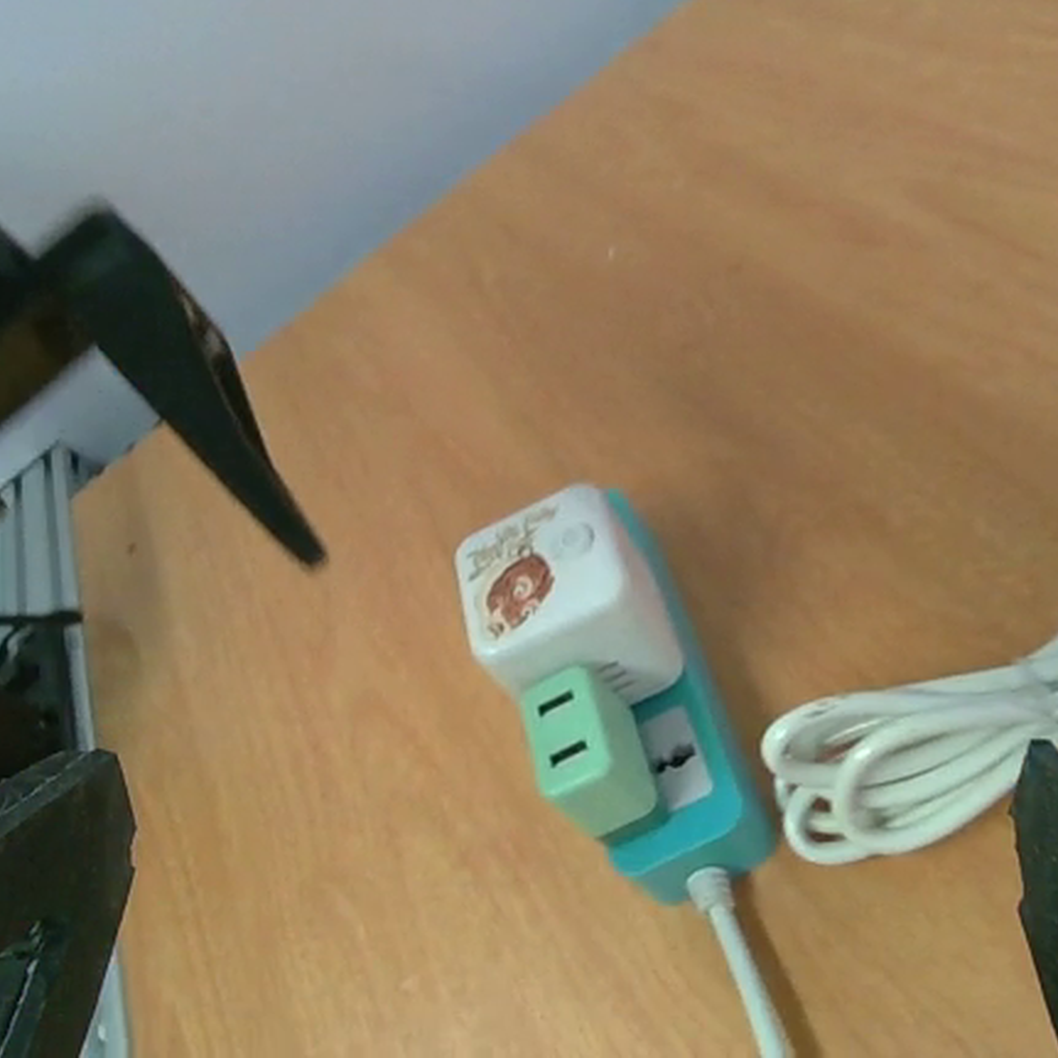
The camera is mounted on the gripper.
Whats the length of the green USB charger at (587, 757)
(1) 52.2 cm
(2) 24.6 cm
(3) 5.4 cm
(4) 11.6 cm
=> (3)
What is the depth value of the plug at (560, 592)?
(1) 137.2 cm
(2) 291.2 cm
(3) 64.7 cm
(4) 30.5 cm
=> (4)
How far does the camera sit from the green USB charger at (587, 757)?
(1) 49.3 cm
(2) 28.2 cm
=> (2)
